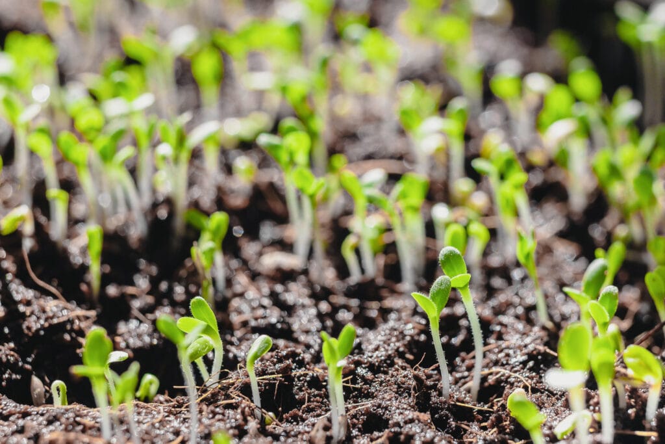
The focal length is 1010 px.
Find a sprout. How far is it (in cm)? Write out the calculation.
Pixel: (462, 285)
Endpoints: (449, 246), (477, 398)
Apparent size = sqrt((477 - 449)^2 + (398 - 246)^2) = 155 px
Actual size: about 3.6 cm
Depth = focal length * actual size / apparent size = 1010 * 3.6 / 155 = 23.5 cm
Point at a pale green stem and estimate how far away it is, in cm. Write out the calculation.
Pixel: (475, 336)
Endpoints: (467, 285), (476, 398)
Apparent size = sqrt((476 - 467)^2 + (398 - 285)^2) = 113 px
Actual size: about 2.7 cm
Depth = focal length * actual size / apparent size = 1010 * 2.7 / 113 = 24.1 cm
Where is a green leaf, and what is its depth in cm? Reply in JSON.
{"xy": [575, 348], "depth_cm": 20.8}
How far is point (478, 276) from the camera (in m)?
0.28
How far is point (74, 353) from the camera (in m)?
0.25
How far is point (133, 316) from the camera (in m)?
0.27
